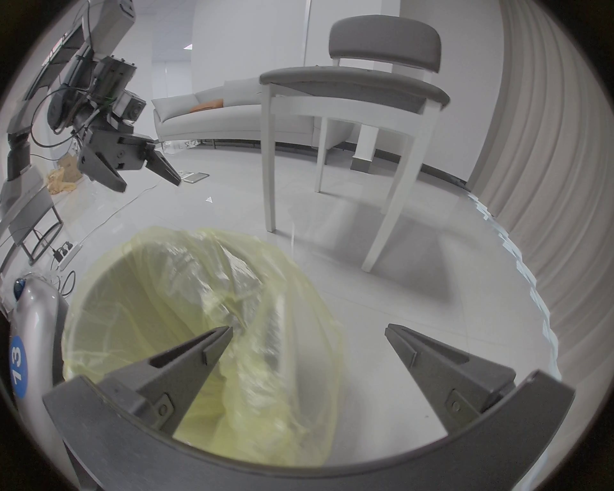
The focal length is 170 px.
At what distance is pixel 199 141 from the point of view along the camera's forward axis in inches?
68.98

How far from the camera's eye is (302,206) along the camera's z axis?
67.8cm

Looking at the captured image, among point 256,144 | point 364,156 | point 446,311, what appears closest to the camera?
point 446,311

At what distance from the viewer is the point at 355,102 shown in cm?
22.6

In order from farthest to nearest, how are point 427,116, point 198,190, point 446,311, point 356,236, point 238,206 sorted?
point 198,190
point 238,206
point 356,236
point 446,311
point 427,116

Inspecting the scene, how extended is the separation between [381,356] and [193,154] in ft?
6.58

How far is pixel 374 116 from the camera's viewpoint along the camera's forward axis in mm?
229

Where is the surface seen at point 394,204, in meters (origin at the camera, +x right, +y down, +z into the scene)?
(0.180, -0.085, 0.311)

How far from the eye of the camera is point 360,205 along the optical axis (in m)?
0.73

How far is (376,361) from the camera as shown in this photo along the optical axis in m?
0.28

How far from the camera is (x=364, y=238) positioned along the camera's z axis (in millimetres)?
556

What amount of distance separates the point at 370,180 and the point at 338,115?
0.85 m

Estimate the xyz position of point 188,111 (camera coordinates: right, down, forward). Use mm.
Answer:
(-1573, -1795, 1524)

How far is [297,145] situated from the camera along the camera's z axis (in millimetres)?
1356

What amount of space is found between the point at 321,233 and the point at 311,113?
1.188 feet

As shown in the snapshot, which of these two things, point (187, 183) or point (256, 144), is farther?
point (256, 144)

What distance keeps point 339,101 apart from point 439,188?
4.678 feet

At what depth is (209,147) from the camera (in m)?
1.53

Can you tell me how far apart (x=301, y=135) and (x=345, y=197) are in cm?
65.8

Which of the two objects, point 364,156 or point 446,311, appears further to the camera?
point 364,156

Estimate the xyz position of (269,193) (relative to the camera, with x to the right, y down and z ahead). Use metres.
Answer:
(-0.107, -0.152, 0.458)

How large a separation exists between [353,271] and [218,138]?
168.9 cm

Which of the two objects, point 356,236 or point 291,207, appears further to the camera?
point 291,207
